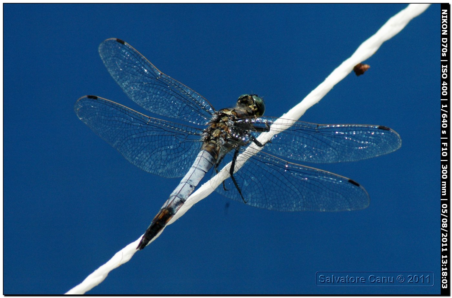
Operator: What's the depth to the surface at 186,95? Tell me briefly.
Robot: Estimated at 4.7 in.
Operator: Work out how far the dragonfly is from the camera's viewpoint. Tell me briefly.
Robot: Approximately 4.4 in.
Operator: If you measured straight from the dragonfly at 223,142 to the surface at 297,145 with a ruler, what would you get? Tell me briefly.
Robot: roughly 0.7 in
Operator: I'm checking: the surface at 356,152 further than 2 in from the camera?
Robot: yep
Operator: is the camera less than 2 in away from the surface at 199,127
Robot: nope
